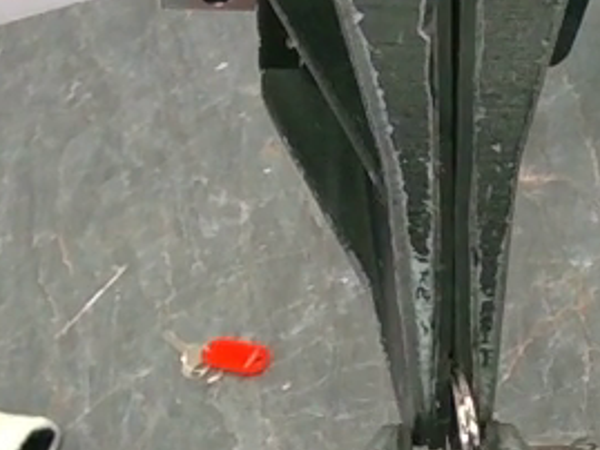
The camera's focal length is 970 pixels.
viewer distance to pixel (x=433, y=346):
5.4in
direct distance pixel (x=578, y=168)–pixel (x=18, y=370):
15.9in
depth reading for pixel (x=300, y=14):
6.4in
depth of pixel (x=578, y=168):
23.5in
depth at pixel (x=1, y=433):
24.1in
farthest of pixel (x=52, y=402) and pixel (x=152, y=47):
Pixel (x=152, y=47)
